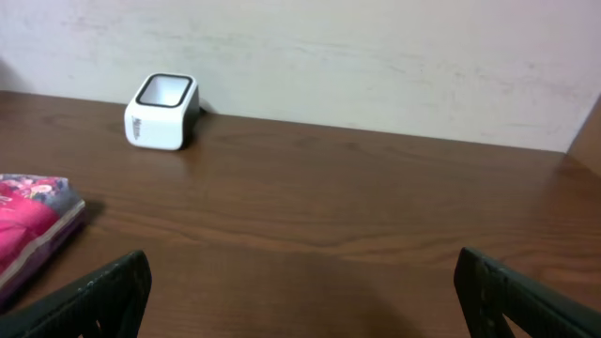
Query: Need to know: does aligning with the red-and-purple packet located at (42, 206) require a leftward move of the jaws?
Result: Yes.
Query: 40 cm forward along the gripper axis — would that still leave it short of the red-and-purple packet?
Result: No.
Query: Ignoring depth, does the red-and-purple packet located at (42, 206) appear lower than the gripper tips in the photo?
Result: No.
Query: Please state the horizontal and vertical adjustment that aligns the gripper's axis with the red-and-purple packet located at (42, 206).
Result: Left by 22.6 cm, down by 7.0 cm.
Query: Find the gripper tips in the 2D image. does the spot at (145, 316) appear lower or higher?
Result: Lower.
